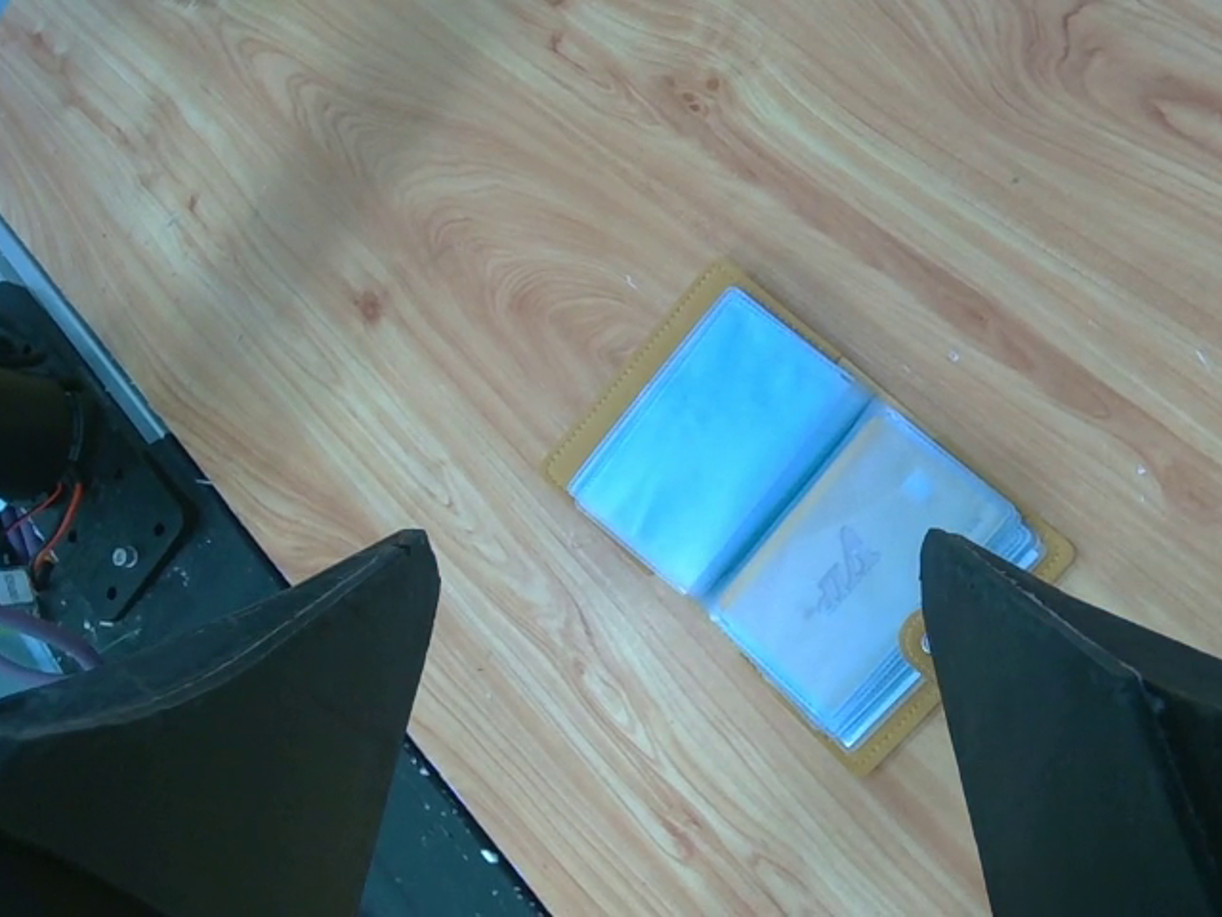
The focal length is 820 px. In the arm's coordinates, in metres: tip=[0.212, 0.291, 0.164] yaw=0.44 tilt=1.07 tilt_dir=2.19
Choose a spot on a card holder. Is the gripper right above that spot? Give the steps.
Card holder: pixel (743, 463)
Spot straight below the gripper: (792, 569)
Gap right in the image ≈ -0.015 m
Gap up in the image ≈ 0.036 m
Image right, in the arm's axes = (cos(yaw), sin(yaw)) = (cos(0.44), sin(0.44)) = (0.905, 0.426)
Image up, in the arm's axes = (-sin(yaw), cos(yaw)) = (-0.426, 0.905)
Move = gap right × image right + gap up × image up = -0.015 × (0.905, 0.426) + 0.036 × (-0.426, 0.905) = (-0.029, 0.026) m
New position = tip + move = (0.212, 0.291) + (-0.029, 0.026) = (0.183, 0.317) m
Distance to move = √((-0.029)² + 0.026²) = 0.039 m
Lined up (within 0.02 m)? 0.039 ≥ 0.02, so no
